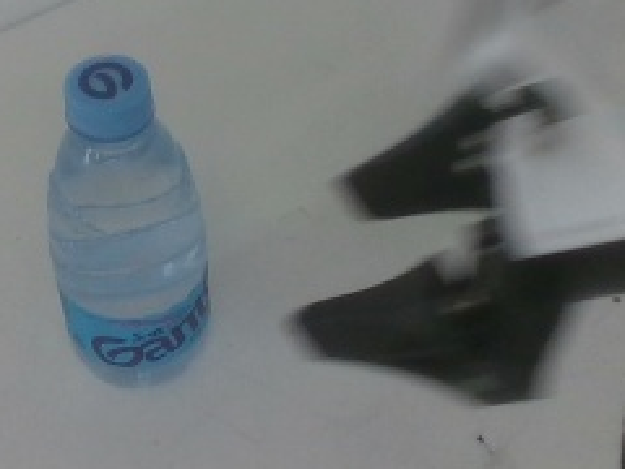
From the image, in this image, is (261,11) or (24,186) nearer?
(24,186)

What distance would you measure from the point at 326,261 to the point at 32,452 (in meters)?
0.167

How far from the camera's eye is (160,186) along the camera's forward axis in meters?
0.448

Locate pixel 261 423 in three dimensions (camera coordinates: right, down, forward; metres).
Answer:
(-0.022, 0.082, 0.520)

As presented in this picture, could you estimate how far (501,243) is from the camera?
0.370 m

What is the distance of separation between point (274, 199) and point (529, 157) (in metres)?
0.264

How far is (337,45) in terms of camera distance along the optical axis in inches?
26.89

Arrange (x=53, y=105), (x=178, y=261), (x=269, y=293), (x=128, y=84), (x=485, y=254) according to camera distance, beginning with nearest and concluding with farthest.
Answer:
(x=485, y=254) → (x=128, y=84) → (x=178, y=261) → (x=269, y=293) → (x=53, y=105)

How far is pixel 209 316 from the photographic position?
54.2cm

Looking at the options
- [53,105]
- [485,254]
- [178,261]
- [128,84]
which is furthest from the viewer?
[53,105]

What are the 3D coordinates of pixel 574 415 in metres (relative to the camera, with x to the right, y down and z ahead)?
(0.112, 0.078, 0.527)

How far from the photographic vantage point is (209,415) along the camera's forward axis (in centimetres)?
52.3

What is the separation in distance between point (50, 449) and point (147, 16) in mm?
290

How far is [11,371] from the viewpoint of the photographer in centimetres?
53.5

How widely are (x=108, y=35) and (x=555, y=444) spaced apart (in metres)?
0.346

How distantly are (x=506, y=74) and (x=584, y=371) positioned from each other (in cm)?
23.7

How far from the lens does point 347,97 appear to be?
65.5cm

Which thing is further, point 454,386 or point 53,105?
point 53,105

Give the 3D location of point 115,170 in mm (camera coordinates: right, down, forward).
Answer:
(-72, -23, 431)

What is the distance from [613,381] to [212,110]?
0.254 m

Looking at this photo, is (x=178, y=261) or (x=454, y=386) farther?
(x=178, y=261)

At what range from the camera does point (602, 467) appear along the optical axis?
51.2 centimetres

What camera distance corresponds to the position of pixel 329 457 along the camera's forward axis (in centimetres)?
51.1
